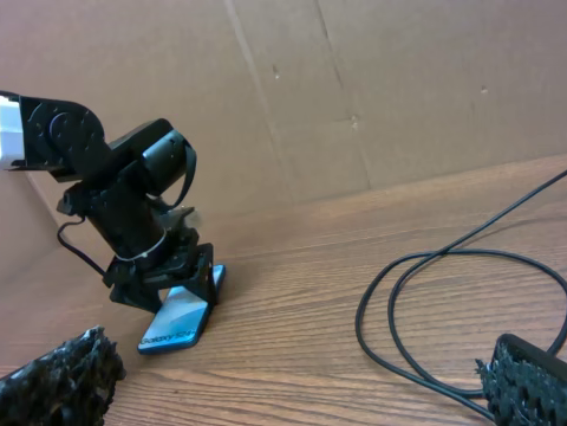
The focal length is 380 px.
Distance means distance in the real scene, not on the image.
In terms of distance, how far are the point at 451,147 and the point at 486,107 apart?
72 mm

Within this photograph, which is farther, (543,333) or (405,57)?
(405,57)

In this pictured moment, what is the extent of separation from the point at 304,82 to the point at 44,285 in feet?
2.261

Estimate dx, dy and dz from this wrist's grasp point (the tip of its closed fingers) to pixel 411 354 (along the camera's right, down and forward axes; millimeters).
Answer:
(101, 83, 217)

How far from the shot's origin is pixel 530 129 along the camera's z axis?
0.502m

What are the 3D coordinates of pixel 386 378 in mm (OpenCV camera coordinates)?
(83, 132, 301)

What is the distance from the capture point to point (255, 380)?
35.6 centimetres

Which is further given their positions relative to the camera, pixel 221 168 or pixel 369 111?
pixel 221 168

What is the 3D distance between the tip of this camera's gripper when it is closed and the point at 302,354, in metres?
0.285

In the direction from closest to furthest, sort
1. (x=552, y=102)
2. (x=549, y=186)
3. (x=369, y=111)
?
(x=549, y=186) < (x=552, y=102) < (x=369, y=111)

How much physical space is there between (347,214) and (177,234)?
0.848 ft

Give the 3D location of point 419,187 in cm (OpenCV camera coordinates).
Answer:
(20.9, -3.9, 57.5)

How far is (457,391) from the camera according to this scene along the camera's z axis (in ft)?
0.866

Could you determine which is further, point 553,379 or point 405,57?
point 405,57

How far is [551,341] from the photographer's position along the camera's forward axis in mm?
271

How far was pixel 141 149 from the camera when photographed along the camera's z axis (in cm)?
39.7

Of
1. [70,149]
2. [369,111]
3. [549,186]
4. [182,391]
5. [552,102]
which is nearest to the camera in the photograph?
[70,149]

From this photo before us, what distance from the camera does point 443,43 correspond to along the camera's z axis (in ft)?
1.635

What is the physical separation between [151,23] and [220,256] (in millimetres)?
410

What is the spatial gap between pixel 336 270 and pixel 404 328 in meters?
0.136

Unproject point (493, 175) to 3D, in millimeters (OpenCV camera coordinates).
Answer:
(294, -52, 517)

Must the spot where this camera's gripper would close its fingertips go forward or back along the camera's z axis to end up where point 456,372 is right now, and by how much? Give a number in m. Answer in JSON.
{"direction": "forward", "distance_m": 0.186}

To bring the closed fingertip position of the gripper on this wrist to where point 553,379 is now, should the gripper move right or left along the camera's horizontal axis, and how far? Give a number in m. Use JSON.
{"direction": "right", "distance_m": 0.045}

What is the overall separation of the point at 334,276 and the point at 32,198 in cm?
97.7

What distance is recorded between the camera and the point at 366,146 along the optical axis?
23.90 inches

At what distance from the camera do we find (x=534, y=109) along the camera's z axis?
1.605ft

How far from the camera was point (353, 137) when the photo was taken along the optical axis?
23.99 inches
